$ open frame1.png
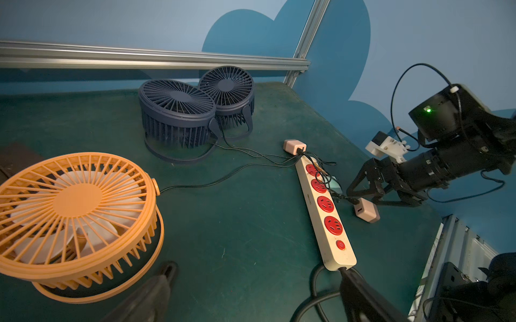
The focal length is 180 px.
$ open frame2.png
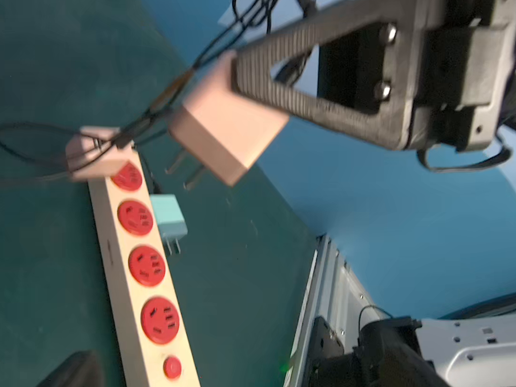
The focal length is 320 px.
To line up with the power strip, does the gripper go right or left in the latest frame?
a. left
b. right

a. left

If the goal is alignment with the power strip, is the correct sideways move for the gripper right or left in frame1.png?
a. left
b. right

b. right

